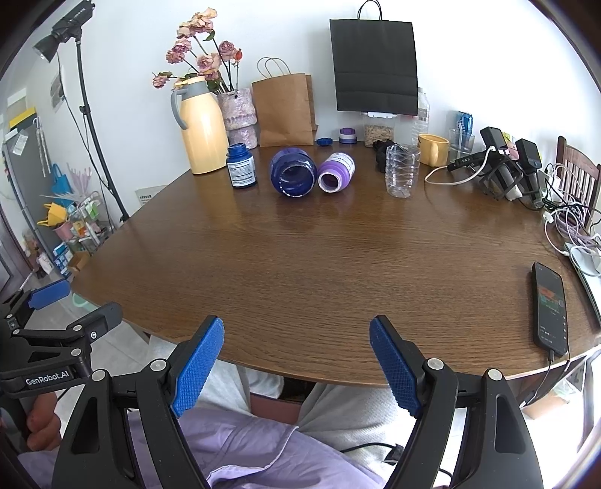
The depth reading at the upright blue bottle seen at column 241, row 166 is forty-seven centimetres.
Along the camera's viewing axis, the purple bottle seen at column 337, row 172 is thirty-nine centimetres out.
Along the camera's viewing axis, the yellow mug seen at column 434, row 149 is forty-eight centimetres out.
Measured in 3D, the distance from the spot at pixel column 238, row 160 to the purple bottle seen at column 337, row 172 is twenty-two centimetres.
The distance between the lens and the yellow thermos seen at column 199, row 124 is fifty-four centimetres.
